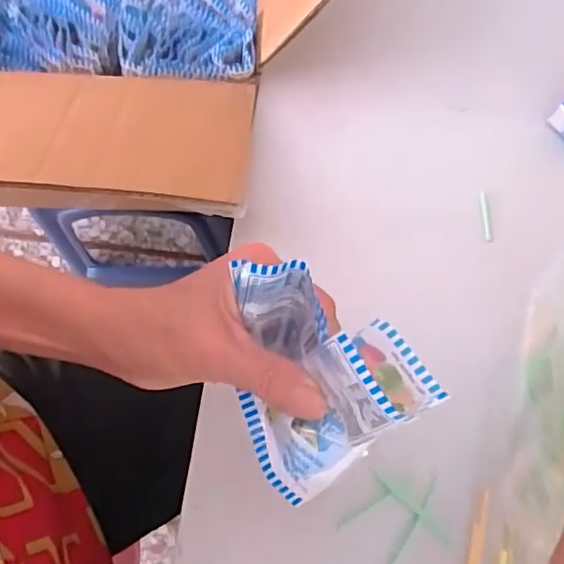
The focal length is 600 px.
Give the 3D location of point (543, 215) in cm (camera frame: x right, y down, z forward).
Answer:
(19.0, -4.8, 42.1)

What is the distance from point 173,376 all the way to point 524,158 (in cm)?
31.6

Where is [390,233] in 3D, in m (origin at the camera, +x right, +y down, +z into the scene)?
(0.081, -0.036, 0.437)

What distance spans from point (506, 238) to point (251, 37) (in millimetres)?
242

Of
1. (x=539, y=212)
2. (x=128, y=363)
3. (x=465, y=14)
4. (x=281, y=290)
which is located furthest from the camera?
(x=465, y=14)

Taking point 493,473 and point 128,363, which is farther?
point 493,473

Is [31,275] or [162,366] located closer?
[162,366]

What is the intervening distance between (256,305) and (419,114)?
276 mm

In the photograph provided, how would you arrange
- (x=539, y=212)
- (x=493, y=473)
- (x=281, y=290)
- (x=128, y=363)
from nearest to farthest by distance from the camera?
(x=281, y=290) → (x=128, y=363) → (x=493, y=473) → (x=539, y=212)

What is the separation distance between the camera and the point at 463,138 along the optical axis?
45.8 centimetres

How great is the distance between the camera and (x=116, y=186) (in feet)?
1.23

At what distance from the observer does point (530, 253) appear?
40.0cm

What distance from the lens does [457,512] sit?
0.36 meters

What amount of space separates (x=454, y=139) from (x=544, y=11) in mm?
522

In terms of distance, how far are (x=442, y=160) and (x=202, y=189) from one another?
0.637 ft

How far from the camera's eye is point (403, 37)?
834 millimetres

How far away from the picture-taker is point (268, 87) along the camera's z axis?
1.510 feet

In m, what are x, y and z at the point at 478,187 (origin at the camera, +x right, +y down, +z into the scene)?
(0.149, -0.072, 0.442)

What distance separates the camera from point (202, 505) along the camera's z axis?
379 millimetres

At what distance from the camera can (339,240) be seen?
43.9 centimetres

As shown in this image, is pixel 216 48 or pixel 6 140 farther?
pixel 216 48

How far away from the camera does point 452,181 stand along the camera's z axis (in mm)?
446

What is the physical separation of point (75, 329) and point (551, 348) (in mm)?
277
